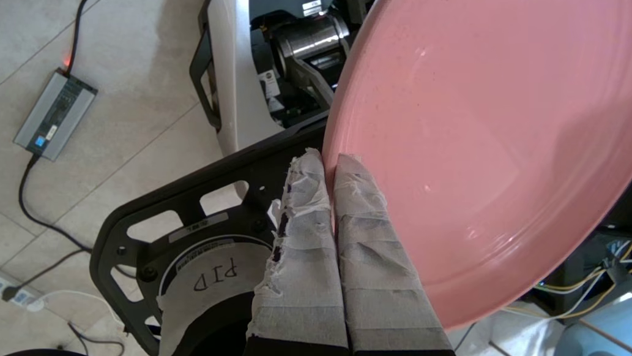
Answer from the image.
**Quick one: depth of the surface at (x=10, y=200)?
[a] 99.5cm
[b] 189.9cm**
a

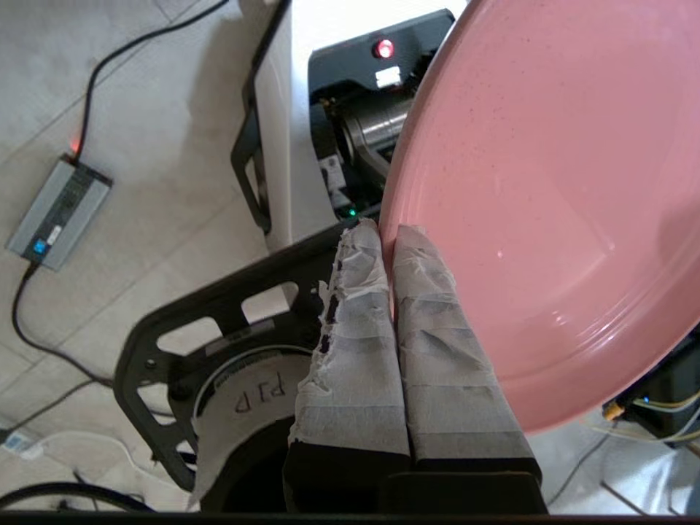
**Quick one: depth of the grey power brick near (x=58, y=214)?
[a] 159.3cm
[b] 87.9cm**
b

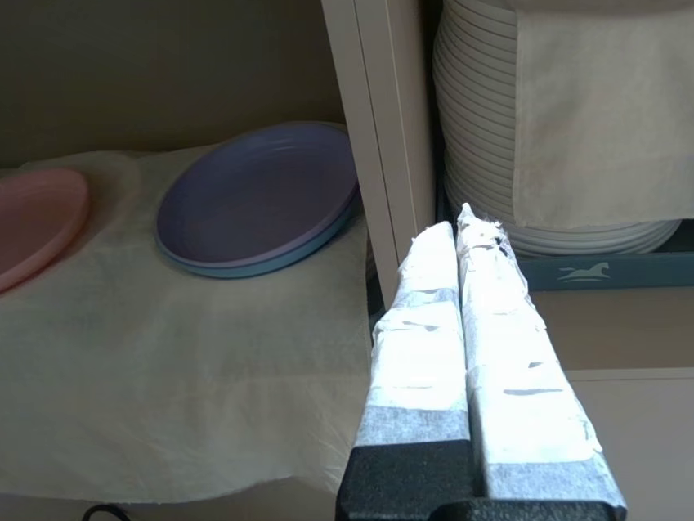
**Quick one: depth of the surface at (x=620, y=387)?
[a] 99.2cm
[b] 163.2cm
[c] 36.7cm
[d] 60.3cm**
c

